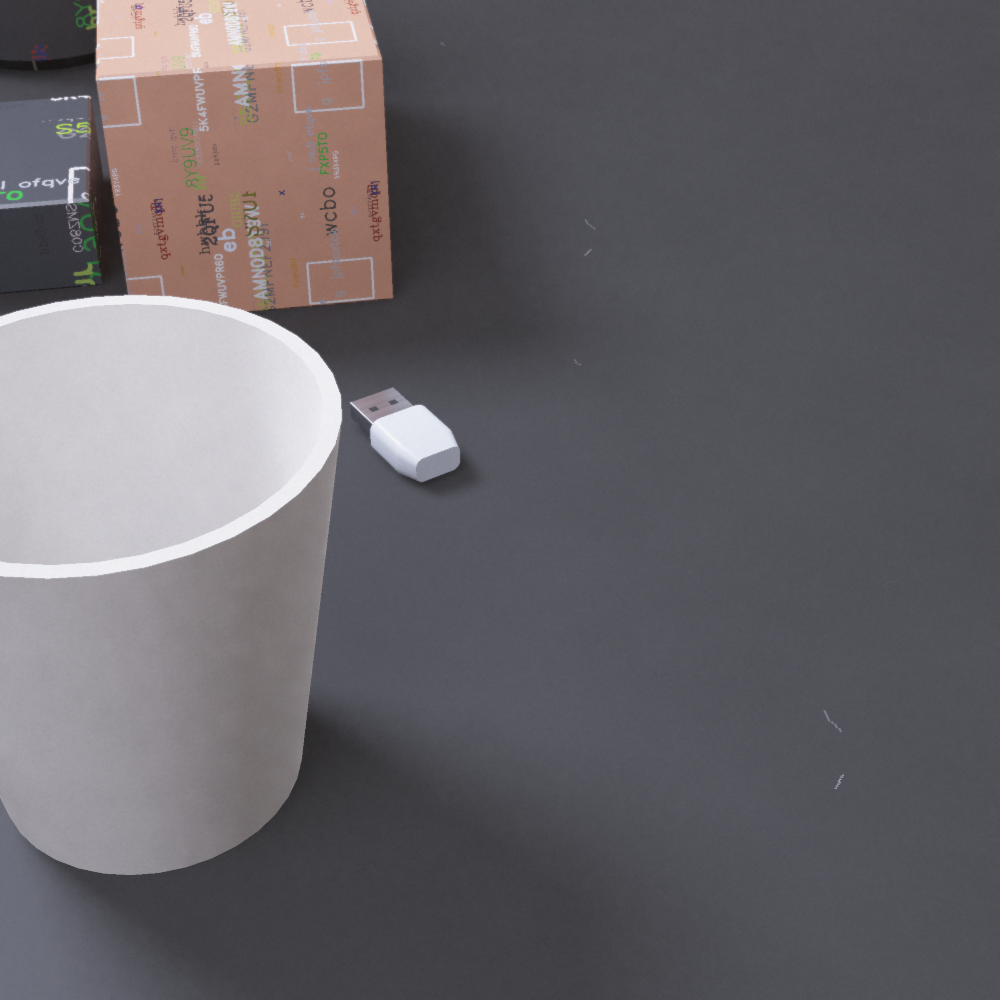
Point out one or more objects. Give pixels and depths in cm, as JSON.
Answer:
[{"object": "cup", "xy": [172, 639], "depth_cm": 27.1}, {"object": "box", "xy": [247, 150], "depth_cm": 43.6}]

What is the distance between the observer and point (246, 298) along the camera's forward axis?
461mm

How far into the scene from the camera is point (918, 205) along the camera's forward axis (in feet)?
1.674

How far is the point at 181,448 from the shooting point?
33.0 cm

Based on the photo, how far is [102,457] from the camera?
0.330 meters

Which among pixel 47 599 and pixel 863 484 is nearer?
pixel 47 599

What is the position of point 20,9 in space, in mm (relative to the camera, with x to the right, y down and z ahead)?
(-154, -157, 568)

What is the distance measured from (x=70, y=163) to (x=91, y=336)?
0.568ft

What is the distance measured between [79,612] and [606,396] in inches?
7.74

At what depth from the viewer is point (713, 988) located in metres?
0.293

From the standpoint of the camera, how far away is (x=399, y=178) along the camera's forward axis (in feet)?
1.721

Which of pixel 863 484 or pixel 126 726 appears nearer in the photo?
pixel 126 726

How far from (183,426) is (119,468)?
16 millimetres

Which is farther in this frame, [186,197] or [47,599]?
[186,197]

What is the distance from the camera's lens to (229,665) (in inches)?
11.13

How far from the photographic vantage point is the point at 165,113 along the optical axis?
42.7 centimetres

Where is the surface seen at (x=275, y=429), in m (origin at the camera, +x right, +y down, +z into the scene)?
(-0.040, -0.013, 0.316)

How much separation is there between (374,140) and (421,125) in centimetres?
11.6
